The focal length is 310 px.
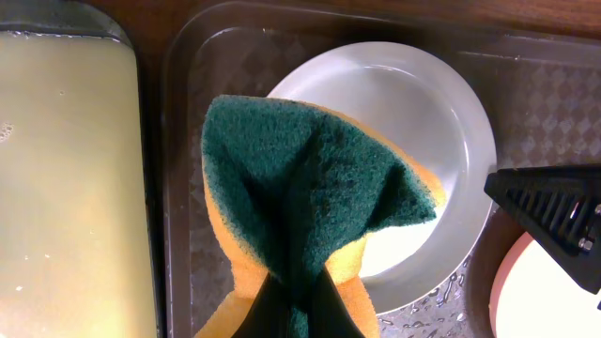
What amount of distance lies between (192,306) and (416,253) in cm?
17.2

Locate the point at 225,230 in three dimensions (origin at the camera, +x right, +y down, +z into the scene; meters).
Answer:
(-0.021, 0.017, 0.087)

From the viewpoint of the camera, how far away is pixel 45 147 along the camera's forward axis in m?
0.178

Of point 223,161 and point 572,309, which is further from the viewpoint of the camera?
point 572,309

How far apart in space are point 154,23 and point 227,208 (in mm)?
151

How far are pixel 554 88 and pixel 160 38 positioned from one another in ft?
0.961

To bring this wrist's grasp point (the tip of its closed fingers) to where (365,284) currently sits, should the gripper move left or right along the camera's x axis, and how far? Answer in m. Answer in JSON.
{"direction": "right", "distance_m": 0.051}

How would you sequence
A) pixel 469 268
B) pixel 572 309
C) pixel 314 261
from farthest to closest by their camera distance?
1. pixel 572 309
2. pixel 469 268
3. pixel 314 261

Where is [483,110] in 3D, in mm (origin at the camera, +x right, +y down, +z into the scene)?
(137, -45, 228)

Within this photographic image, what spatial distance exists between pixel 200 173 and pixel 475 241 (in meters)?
0.216

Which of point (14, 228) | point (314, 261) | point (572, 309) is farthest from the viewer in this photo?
point (572, 309)

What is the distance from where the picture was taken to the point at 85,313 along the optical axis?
198mm

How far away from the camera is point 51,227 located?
0.185 meters

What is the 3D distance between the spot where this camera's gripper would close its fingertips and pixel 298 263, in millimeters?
16

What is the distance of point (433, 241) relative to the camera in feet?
0.789

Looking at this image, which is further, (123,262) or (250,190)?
(123,262)

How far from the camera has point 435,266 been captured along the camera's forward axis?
243 millimetres

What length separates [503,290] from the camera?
0.834ft

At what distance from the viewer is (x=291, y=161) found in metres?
0.088

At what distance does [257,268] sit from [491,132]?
0.224m

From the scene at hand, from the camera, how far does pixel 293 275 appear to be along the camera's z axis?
0.268 ft

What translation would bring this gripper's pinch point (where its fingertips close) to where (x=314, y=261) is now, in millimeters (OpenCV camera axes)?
(4, -9, -14)

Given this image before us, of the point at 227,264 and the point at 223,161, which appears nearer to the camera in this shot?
the point at 223,161

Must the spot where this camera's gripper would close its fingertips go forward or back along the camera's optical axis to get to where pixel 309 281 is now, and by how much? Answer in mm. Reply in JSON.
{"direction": "back", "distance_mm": 18}

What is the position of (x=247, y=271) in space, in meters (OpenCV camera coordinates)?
(-0.015, 0.029, 0.087)

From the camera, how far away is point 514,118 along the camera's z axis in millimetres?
238

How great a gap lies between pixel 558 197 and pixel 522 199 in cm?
2.0
